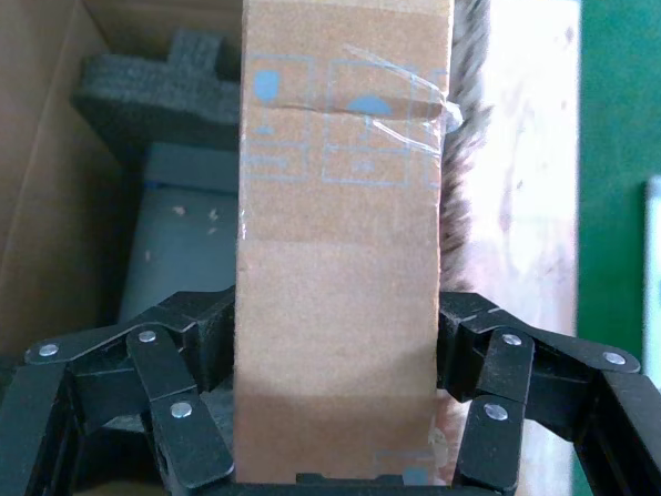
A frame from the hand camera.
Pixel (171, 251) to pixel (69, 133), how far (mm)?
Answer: about 137 mm
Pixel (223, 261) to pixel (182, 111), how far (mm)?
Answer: about 144 mm
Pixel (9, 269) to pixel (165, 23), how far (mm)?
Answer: about 244 mm
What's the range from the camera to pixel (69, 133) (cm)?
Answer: about 40.6 cm
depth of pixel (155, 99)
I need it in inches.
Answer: about 15.5 in
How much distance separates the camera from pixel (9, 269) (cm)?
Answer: about 35.0 cm
